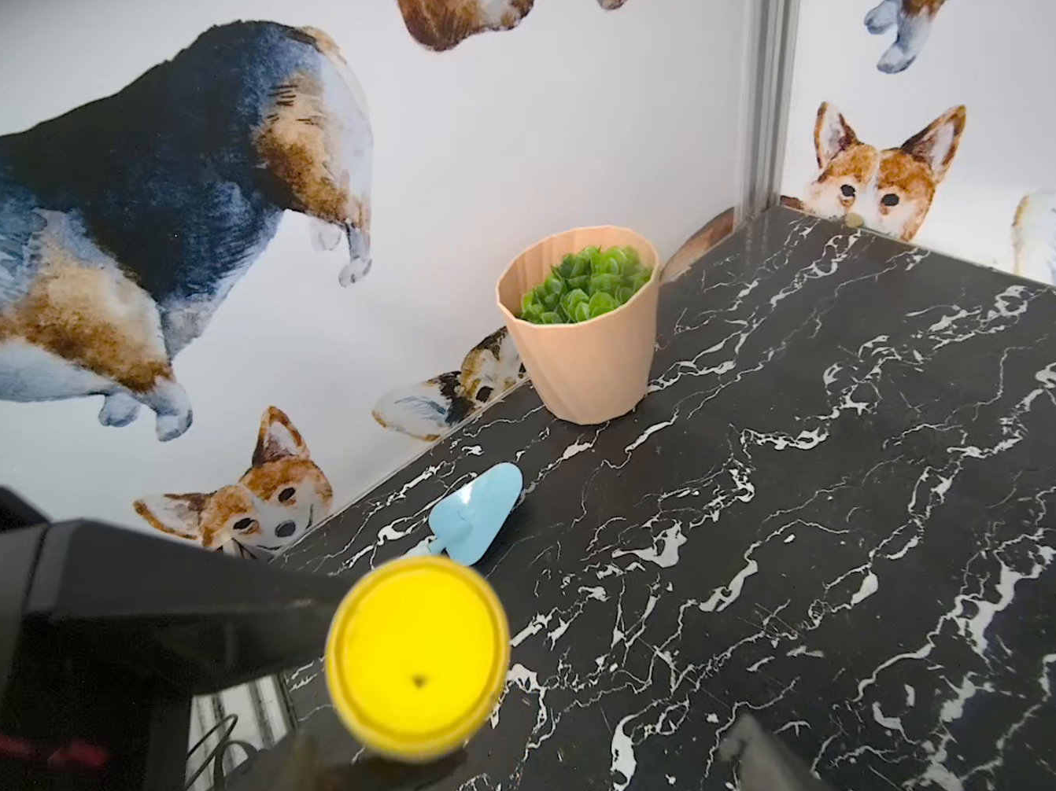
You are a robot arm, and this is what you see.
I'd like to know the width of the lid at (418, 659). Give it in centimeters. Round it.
3 centimeters
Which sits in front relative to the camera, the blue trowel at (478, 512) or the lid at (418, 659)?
the lid
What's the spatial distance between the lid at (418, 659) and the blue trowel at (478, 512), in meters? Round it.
0.35 meters
